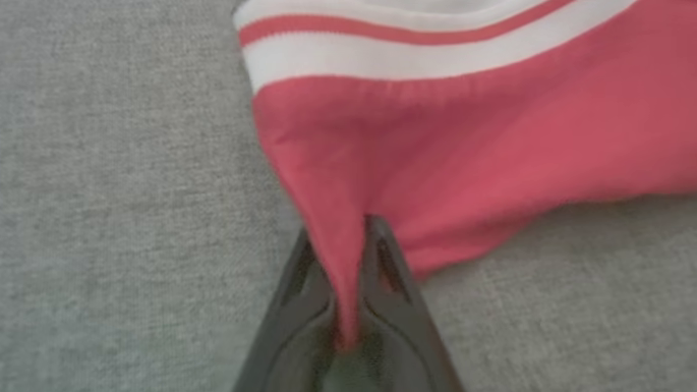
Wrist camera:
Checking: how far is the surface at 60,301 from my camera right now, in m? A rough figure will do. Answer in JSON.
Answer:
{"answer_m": 0.09}
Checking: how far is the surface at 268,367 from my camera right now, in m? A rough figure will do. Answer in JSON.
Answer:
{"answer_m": 0.07}
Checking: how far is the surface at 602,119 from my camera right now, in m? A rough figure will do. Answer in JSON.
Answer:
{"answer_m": 0.12}
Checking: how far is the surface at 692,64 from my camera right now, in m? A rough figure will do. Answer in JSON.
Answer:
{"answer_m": 0.13}
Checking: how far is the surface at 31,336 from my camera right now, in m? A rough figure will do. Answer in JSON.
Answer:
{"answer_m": 0.09}
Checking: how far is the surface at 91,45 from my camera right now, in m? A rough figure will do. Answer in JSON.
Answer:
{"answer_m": 0.13}
